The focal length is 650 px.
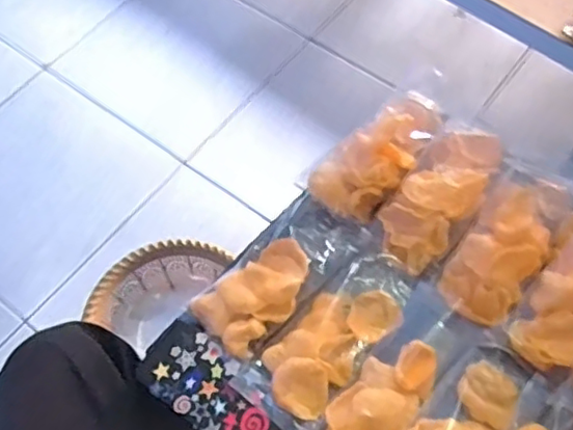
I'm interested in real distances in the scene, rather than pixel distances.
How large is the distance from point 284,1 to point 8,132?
67.8 cm

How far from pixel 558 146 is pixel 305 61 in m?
0.56

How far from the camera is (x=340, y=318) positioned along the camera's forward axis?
0.66 meters

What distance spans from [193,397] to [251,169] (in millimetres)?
828

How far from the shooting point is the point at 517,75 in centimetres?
136.0

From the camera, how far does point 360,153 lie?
0.68 metres

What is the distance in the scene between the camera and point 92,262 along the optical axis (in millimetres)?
1226

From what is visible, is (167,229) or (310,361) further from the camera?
(167,229)

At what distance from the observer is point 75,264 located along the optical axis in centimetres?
122.6

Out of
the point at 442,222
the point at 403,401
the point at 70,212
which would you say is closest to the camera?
the point at 403,401

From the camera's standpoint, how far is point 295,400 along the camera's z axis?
0.61 m

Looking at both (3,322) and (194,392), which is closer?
(194,392)

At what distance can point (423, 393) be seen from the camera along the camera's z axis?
61.1 centimetres

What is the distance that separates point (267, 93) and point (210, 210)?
28.0 cm

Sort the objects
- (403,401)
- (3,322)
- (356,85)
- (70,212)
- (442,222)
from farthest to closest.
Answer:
1. (356,85)
2. (70,212)
3. (3,322)
4. (442,222)
5. (403,401)

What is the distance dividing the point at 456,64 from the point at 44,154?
2.899ft

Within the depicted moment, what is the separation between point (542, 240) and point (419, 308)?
14.4cm

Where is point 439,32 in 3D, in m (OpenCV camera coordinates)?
(0.340, -0.405, 1.432)

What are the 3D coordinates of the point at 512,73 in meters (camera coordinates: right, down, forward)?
(0.481, -0.302, 1.363)

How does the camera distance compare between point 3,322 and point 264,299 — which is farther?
point 3,322

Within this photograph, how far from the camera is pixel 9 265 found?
1.24m

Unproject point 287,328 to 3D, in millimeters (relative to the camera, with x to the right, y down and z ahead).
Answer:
(1, 115, 661)

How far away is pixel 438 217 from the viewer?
671 mm
